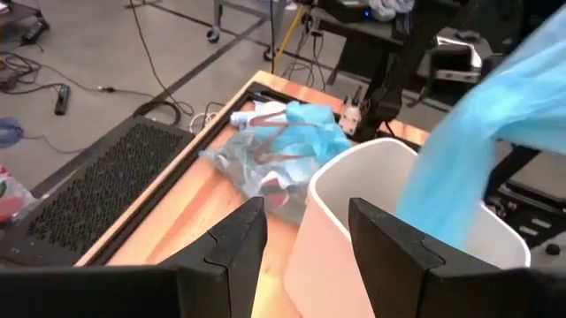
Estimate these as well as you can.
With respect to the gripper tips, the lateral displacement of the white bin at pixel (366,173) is 4.0 inches to the right.
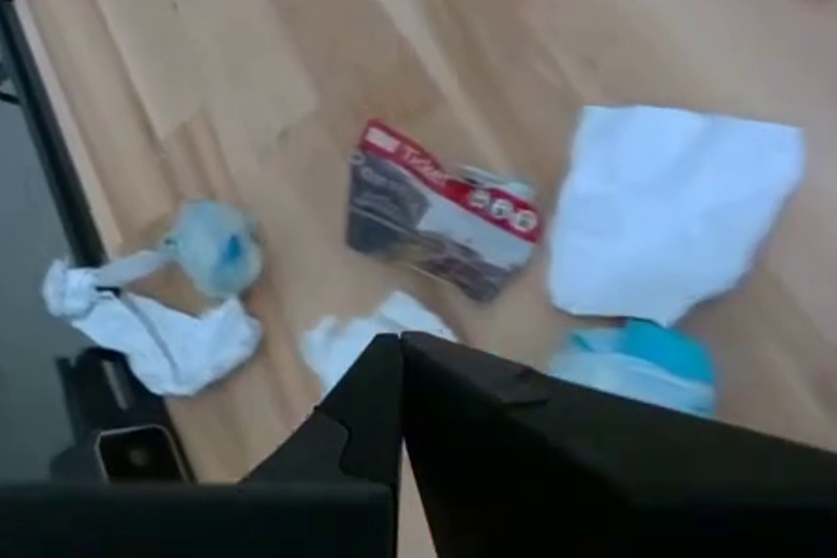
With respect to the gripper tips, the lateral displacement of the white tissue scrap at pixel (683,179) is 4.5 inches to the right.
